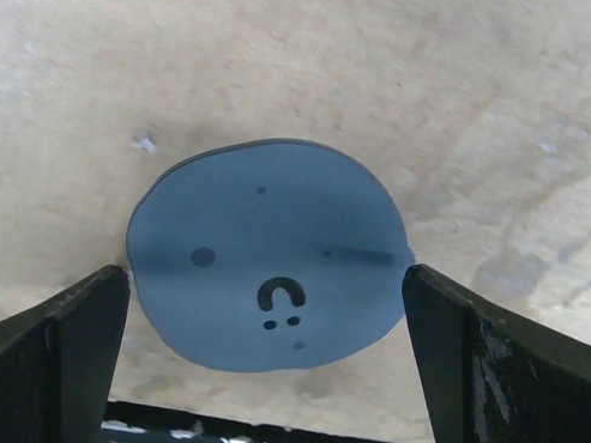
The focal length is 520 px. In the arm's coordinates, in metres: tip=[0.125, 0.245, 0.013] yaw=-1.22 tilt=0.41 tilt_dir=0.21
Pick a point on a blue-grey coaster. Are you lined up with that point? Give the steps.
Blue-grey coaster: pixel (270, 254)
Going straight down, the gripper lands at: (264, 268)
Error right in the image ≈ 0.002 m
Error up in the image ≈ 0.005 m
Image right, in the arm's axes = (cos(yaw), sin(yaw)) = (cos(-1.22), sin(-1.22)) = (0.344, -0.939)
Image up, in the arm's axes = (-sin(yaw), cos(yaw)) = (0.939, 0.344)
Move = error right × image right + error up × image up = 0.002 × (0.344, -0.939) + 0.005 × (0.939, 0.344) = (0.005, 0.000) m
Target = tip + move = (0.125, 0.245) + (0.005, 0.000) = (0.130, 0.245) m
Length of the move = √(0.005² + 0.000²) = 0.005 m
Lined up (within 0.02 m)? 0.005 < 0.02, so yes
